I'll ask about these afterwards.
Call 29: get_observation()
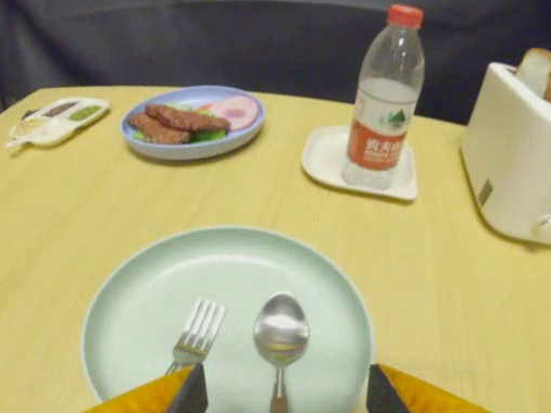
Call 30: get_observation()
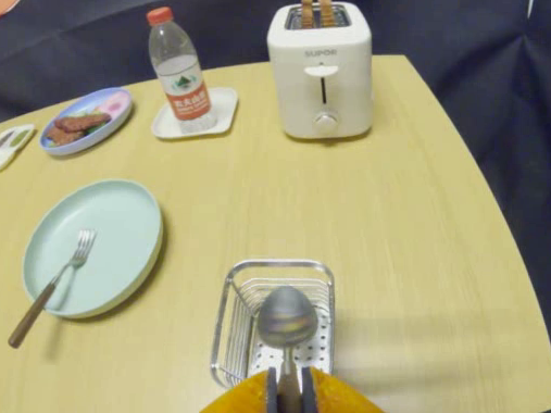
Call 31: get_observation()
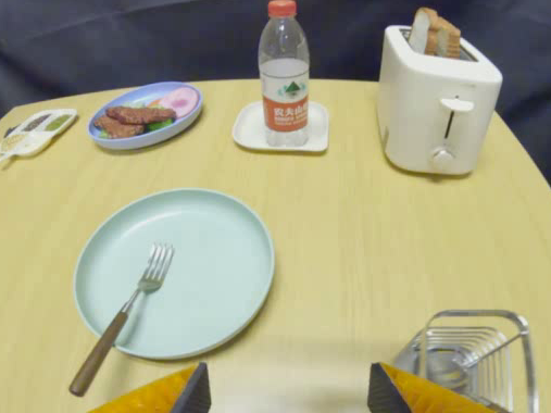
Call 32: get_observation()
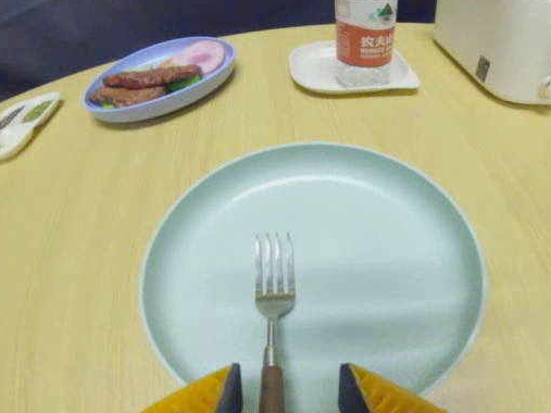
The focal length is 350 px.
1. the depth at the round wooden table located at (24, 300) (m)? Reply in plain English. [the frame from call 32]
The round wooden table located at (24, 300) appears at a camera distance of 0.232 m.
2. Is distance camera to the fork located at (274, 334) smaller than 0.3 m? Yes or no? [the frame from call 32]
Yes.
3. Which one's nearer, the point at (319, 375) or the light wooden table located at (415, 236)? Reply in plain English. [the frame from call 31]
Comparing how far the point at (319, 375) and the light wooden table located at (415, 236) are from the camera, the nearer is the point at (319, 375).
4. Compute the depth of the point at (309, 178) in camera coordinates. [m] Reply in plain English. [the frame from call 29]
The depth of the point at (309, 178) is 0.408 m.
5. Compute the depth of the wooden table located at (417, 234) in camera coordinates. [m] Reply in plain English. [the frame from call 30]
Along the camera's viewing axis, the wooden table located at (417, 234) is 0.345 m out.
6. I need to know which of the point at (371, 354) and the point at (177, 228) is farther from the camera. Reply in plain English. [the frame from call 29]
Between the point at (371, 354) and the point at (177, 228), the greater distance from the camera belongs to the point at (177, 228).
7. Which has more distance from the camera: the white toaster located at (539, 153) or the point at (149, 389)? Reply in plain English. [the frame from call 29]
Of the point at (149, 389) and the white toaster located at (539, 153), the one farther from the camera is the white toaster located at (539, 153).
